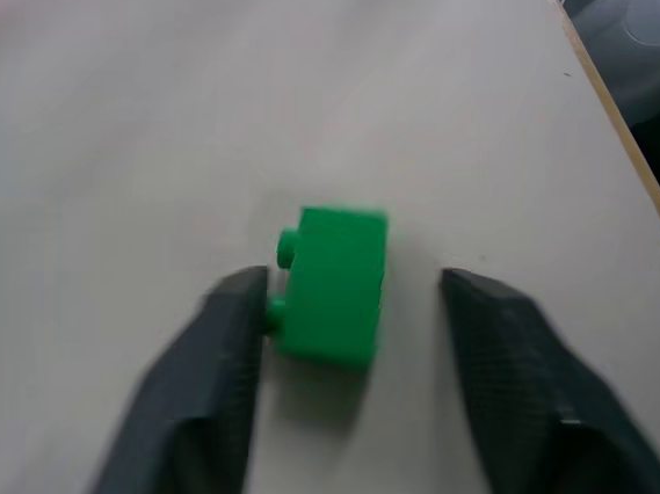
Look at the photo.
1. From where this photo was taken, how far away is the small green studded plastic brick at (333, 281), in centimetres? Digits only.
9.6
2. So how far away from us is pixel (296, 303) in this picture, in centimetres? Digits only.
9.4
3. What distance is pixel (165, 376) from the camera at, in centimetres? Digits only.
6.5
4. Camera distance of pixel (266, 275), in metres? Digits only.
0.099
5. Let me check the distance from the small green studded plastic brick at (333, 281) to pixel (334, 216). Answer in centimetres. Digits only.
1.6
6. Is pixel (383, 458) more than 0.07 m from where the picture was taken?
Yes
